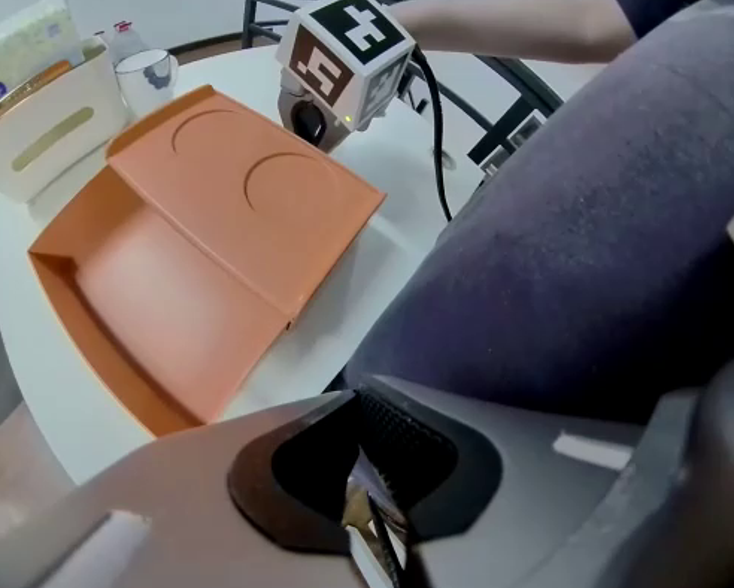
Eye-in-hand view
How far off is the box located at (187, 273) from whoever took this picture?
about 6.9in
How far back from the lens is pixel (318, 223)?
about 6.5in
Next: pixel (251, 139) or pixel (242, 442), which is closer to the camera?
pixel (242, 442)
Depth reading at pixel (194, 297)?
about 6.8in
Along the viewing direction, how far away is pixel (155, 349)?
about 5.9in
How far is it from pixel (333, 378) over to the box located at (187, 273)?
about 6.9in
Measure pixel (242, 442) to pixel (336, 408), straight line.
about 1.8in
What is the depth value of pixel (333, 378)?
about 8.4in
